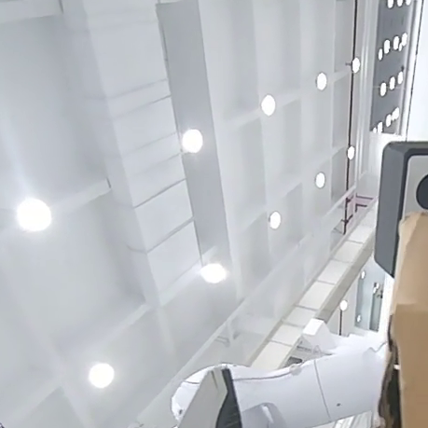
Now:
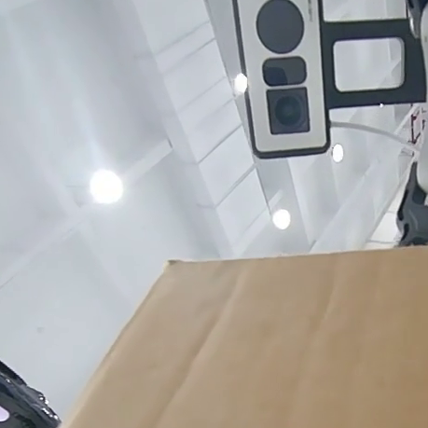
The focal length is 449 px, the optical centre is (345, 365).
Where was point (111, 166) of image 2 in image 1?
[40, 196]
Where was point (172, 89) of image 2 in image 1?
[120, 134]
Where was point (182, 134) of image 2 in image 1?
[123, 177]
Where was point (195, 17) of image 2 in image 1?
[153, 72]
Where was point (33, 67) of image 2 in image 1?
out of view
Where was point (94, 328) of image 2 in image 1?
out of view
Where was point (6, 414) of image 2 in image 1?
out of view
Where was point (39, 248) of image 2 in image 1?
out of view
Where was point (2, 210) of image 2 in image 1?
out of view
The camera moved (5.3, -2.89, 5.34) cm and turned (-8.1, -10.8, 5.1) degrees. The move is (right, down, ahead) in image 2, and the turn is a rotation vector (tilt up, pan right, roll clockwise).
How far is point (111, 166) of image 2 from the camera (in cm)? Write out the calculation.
Same point in image 1: (40, 196)
Lens distortion: too large to triangulate
Estimated depth: about 363.5 cm
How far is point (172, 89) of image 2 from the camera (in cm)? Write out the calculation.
Same point in image 1: (120, 134)
Lens distortion: too large to triangulate
Estimated depth: about 360.8 cm
